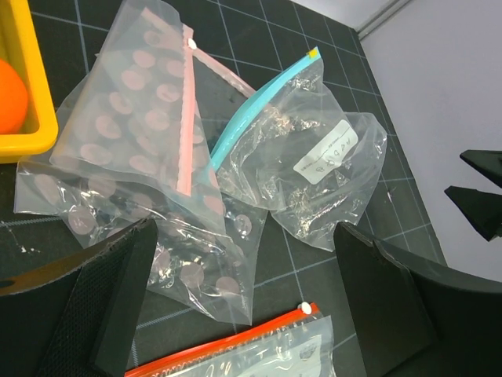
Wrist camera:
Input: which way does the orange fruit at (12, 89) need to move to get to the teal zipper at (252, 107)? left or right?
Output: right
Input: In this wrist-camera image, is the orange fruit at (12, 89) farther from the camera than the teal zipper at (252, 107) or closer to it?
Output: closer
